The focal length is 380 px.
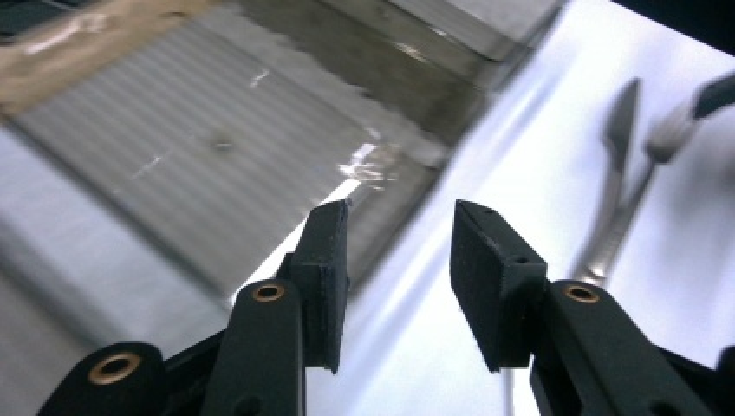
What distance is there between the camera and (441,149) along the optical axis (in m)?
0.267

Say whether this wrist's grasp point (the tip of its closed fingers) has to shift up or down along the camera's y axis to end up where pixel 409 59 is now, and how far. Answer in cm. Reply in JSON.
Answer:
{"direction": "up", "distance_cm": 8.9}

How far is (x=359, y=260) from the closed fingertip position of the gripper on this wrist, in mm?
110

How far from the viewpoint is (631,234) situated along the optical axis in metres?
0.254

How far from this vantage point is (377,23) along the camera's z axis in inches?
8.38

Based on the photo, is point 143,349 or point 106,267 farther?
point 106,267

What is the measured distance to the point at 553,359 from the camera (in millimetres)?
67

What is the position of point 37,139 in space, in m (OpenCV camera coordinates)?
(-0.202, -0.042, 0.229)

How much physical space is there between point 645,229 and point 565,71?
0.495 ft

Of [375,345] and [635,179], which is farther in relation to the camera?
[635,179]

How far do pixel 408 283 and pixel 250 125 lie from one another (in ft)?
0.483

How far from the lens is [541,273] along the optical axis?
7.3 cm

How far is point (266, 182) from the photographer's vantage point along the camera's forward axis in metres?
0.235

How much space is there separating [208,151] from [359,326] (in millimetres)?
145

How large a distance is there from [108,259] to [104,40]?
6.52 inches

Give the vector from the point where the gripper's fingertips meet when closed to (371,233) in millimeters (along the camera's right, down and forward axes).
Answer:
(-7, 8, 116)

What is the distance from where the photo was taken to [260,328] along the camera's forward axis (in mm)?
60

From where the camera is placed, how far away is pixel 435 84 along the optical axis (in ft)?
0.676

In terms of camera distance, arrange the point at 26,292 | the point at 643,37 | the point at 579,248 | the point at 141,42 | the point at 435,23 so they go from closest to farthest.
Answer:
the point at 26,292 < the point at 579,248 < the point at 141,42 < the point at 435,23 < the point at 643,37

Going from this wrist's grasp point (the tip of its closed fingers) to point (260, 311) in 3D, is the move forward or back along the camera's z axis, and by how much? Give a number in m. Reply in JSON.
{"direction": "back", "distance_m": 0.049}

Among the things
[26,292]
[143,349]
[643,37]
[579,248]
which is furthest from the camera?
[643,37]

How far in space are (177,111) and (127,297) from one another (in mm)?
125

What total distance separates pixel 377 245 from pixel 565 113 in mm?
198

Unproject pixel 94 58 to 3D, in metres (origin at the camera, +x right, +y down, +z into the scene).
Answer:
(-0.191, -0.105, 0.261)

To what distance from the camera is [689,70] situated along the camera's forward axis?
1.137ft

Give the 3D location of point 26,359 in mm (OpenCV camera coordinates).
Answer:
(-160, 71, 175)

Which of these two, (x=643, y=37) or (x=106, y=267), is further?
(x=643, y=37)
